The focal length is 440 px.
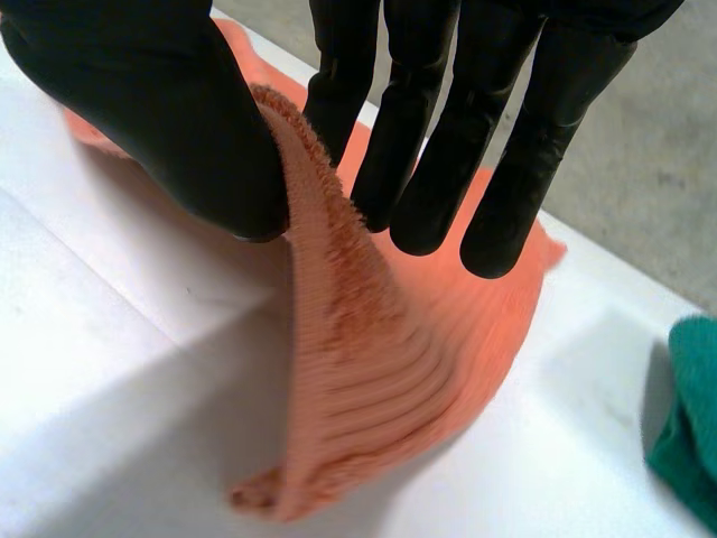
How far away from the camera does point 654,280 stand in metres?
0.56

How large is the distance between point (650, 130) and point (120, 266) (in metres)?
0.58

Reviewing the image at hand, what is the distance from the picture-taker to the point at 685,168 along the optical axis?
0.51 metres

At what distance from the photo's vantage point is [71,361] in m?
0.14

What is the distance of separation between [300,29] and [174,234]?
0.59 meters

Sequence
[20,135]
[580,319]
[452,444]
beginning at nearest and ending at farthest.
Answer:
1. [452,444]
2. [20,135]
3. [580,319]

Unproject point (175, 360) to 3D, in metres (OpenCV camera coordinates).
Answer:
(-0.062, 0.033, 0.153)

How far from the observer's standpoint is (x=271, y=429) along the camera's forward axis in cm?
14.7

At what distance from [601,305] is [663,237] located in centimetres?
24.3

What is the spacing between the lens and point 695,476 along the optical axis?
20.6 cm

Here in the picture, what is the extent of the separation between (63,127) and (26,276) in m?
0.12

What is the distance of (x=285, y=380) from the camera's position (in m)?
0.17

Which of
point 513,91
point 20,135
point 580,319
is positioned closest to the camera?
point 20,135

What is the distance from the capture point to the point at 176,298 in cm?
17.5

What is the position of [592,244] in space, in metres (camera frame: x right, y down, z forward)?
(0.303, -0.026, 0.559)

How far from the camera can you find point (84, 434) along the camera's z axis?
121mm

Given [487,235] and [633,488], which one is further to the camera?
[633,488]

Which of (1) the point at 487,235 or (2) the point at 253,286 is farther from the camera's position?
(2) the point at 253,286

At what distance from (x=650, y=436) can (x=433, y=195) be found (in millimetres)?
218

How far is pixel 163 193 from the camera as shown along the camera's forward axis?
0.750 ft

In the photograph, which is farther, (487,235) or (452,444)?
(452,444)

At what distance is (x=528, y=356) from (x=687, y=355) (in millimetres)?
100

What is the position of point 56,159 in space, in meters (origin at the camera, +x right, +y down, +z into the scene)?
(-0.146, -0.052, 0.214)
